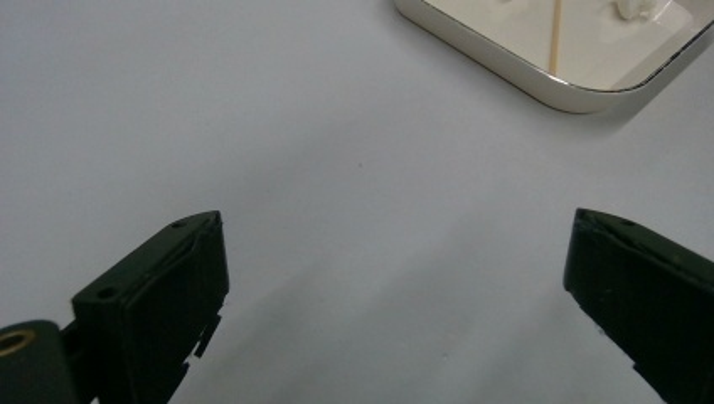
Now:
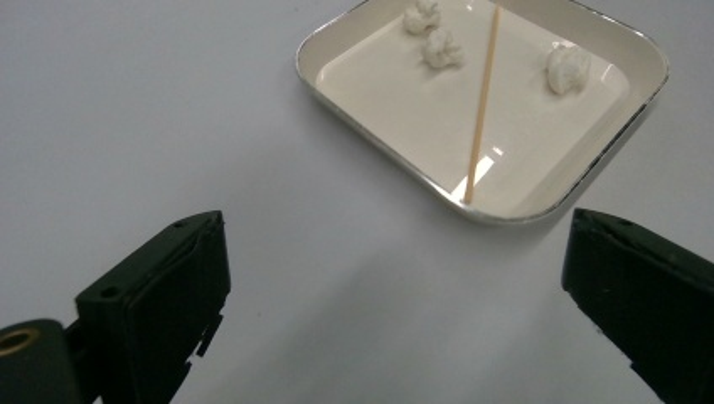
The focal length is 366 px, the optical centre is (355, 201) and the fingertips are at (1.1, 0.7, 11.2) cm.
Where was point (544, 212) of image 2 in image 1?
[630, 88]
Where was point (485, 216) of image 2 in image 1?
[575, 85]
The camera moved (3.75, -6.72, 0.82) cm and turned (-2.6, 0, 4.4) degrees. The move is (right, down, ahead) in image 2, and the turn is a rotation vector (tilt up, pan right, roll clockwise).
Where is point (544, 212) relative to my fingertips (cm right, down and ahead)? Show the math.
In image 1: (630, 88)
Lens distortion: small
With the camera's turn undone = (630, 88) rotated by (2.6, 0, -4.4) degrees = (624, 48)
Shift in y = 48 - 212 = -164 px
Pixels from centre = 48 - 201 = -153 px
Depth = (focal length * move down - pixels from centre * move ahead) / shift = (366 * (-6.72) - (-153) * 0.82) / (-164) = (-2459.52 - (-125.46)) / (-164) = -2334.06 / (-164) = 14.2 cm
Right of the camera = (x - centre x) * depth / focal length = (544 - 355) * 14.2 / 366 = 7.3 cm
Down from the camera = (y - centre y) * depth / focal length = (212 - 201) * 14.2 / 366 = 0.4 cm
From the fingertips = (right, down, depth) - fingertips = (7.3, 0.4, 14.2) - (1.1, 0.7, 11.2) = (6.2, -0.3, 3.0) cm
If I closed now, would that point be between the fingertips? no
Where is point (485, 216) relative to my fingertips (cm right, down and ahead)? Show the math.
In image 1: (575, 85)
Lens distortion: small
With the camera's turn undone = (575, 85) rotated by (2.6, 0, -4.4) degrees = (568, 50)
Shift in y = 50 - 216 = -166 px
Pixels from centre = 50 - 201 = -151 px
Depth = (focal length * move down - pixels from centre * move ahead) / shift = (366 * (-6.72) - (-151) * 0.82) / (-166) = (-2459.52 - (-123.82)) / (-166) = -2335.7 / (-166) = 14.1 cm
Right of the camera = (x - centre x) * depth / focal length = (485 - 355) * 14.1 / 366 = 5.0 cm
Down from the camera = (y - centre y) * depth / focal length = (216 - 201) * 14.1 / 366 = 0.6 cm
From the fingertips = (right, down, depth) - fingertips = (5.0, 0.6, 14.1) - (1.1, 0.7, 11.2) = (3.9, -0.1, 2.9) cm
If I closed now, would that point be between the fingertips? no
